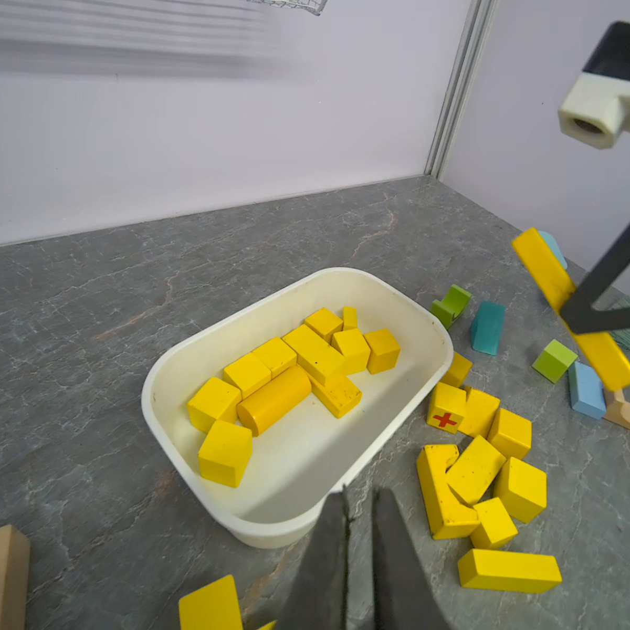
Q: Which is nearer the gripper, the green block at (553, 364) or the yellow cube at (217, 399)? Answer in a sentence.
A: Of the green block at (553, 364) and the yellow cube at (217, 399), the fingertips are closer to the yellow cube.
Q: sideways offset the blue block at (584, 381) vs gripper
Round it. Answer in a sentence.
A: The horizontal offset in the image from the tool tip to the blue block at (584, 381) is 26 centimeters right.
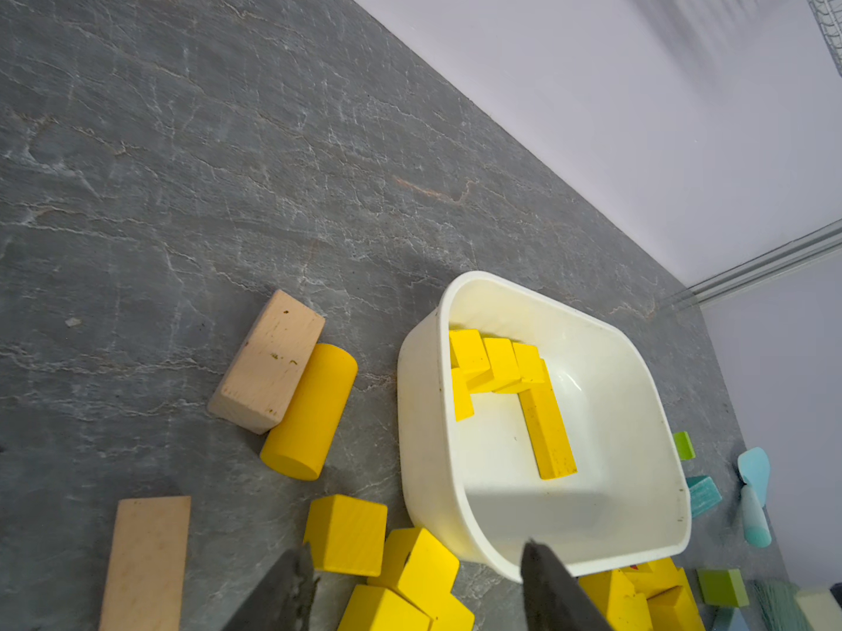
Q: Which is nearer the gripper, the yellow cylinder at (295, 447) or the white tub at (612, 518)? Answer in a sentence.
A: Of the yellow cylinder at (295, 447) and the white tub at (612, 518), the fingertips are closer to the yellow cylinder.
